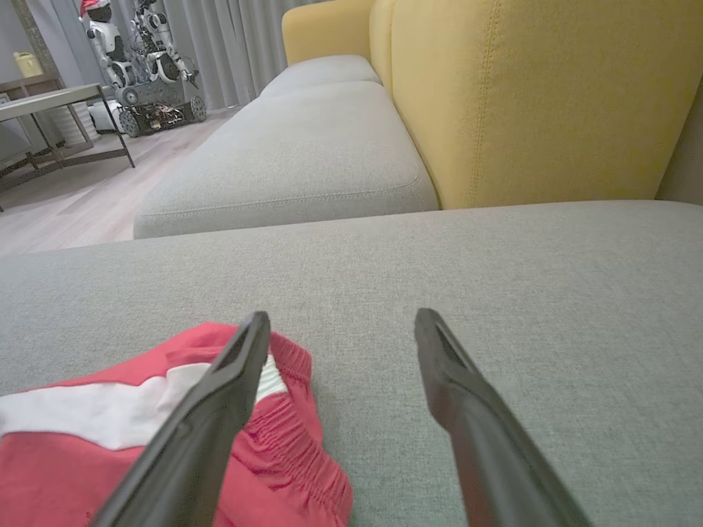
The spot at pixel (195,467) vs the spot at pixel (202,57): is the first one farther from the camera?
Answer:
No.
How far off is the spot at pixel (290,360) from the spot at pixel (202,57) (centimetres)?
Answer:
The distance is about 403.0 centimetres.
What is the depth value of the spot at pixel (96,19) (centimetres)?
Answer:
Around 297.2 centimetres.
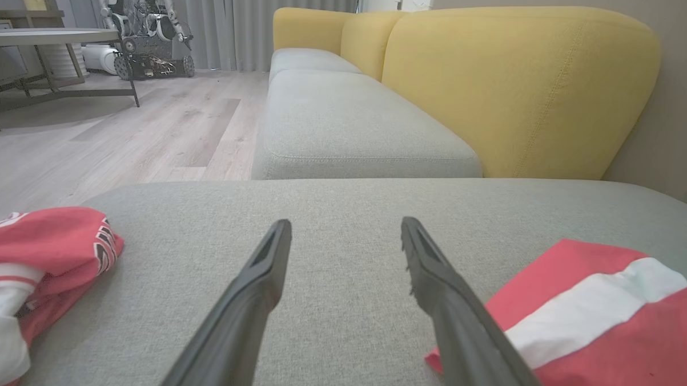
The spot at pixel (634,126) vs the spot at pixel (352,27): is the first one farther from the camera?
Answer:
No.
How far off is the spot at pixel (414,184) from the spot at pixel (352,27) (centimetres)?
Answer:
The distance is about 218.3 centimetres.
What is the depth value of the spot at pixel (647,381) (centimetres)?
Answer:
Around 14.2 centimetres.
